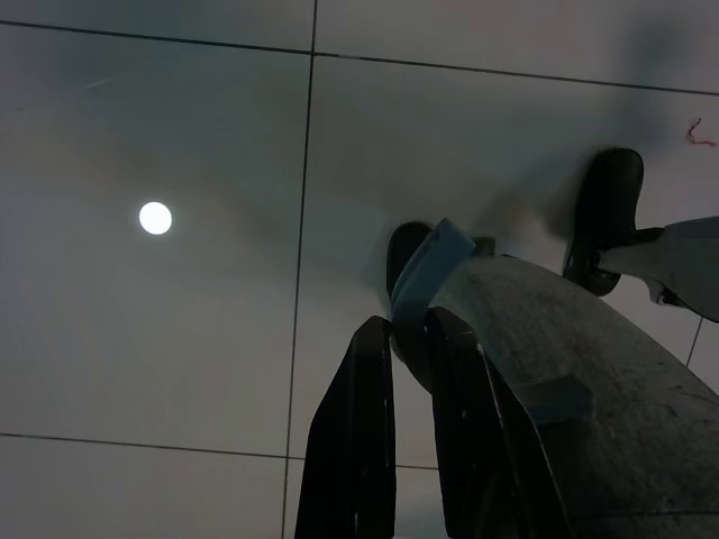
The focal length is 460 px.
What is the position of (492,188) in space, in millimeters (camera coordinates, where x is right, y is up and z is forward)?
(167, 105, 588)

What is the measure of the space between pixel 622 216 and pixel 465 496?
0.586 meters

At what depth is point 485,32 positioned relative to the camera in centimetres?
53.9

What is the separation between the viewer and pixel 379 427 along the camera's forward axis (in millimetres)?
73

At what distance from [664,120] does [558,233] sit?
187 mm

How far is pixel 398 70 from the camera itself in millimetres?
550

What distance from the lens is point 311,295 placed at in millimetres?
618

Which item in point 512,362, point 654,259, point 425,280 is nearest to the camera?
point 425,280

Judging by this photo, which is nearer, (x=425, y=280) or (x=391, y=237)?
(x=425, y=280)

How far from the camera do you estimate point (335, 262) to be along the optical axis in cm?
60.7

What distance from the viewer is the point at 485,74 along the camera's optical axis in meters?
0.554

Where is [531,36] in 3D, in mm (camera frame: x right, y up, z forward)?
(202, 279, 542)

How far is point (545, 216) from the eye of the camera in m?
0.599

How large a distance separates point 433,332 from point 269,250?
1.720 ft

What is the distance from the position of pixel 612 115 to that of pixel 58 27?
26.59 inches

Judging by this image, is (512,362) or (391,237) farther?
(391,237)

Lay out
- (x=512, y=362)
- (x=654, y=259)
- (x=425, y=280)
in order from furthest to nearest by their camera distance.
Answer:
(x=654, y=259) > (x=512, y=362) > (x=425, y=280)

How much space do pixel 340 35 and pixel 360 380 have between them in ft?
1.784

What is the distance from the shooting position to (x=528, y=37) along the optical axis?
0.542 metres

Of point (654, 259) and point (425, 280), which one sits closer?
point (425, 280)

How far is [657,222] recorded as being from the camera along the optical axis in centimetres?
60.0

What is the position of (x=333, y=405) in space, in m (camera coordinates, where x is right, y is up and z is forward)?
(-0.005, -0.023, 0.078)

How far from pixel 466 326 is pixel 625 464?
0.159ft
